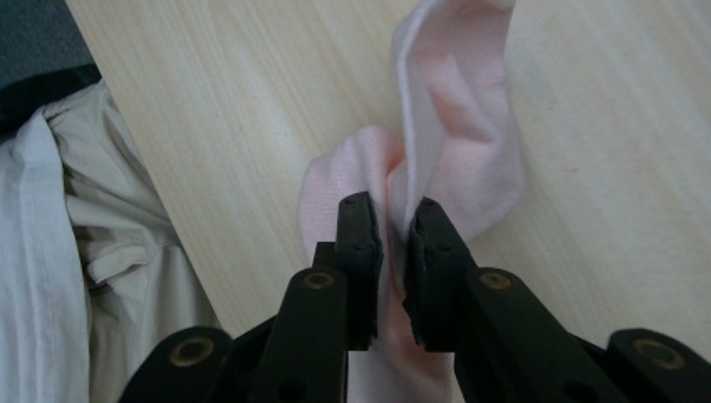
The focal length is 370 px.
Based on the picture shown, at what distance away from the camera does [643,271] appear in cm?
13.7

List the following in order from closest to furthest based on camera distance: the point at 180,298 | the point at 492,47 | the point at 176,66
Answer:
the point at 492,47, the point at 176,66, the point at 180,298

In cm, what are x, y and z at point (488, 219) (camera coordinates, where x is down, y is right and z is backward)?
(0.6, 4.7, -12.9)

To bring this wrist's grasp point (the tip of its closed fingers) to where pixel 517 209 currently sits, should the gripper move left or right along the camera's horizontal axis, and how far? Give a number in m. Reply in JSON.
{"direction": "right", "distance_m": 0.056}

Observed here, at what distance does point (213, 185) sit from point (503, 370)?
144 millimetres

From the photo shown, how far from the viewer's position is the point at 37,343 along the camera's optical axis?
0.675ft

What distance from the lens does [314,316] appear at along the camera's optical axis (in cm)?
6.1

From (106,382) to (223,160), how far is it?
0.166 metres

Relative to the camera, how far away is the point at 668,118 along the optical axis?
5.24 inches

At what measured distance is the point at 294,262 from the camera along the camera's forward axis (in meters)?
0.159

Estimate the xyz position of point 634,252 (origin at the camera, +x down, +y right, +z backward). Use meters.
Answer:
(0.020, 0.107, -0.138)

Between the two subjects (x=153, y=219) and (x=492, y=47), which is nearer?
(x=492, y=47)

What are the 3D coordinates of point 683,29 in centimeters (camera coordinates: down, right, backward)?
(-6.2, 12.0, -13.2)

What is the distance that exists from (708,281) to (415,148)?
5.04 inches

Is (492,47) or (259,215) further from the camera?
(259,215)

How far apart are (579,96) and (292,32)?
0.392 feet

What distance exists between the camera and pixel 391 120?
0.152m

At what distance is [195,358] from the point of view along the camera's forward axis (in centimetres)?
5.5

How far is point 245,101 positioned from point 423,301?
4.89 inches

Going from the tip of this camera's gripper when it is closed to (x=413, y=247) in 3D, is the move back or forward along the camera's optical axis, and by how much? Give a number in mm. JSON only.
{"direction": "back", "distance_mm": 27}

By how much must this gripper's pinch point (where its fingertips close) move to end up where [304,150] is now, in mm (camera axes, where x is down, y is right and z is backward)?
(-28, -31, -45)

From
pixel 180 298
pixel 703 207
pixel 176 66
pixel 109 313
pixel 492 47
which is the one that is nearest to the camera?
pixel 492 47

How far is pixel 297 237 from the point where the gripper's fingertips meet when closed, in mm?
58

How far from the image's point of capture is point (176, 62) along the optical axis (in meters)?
0.167

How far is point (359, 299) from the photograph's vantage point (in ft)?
0.255

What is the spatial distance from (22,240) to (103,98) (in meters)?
0.097

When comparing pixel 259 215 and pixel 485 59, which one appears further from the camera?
pixel 259 215
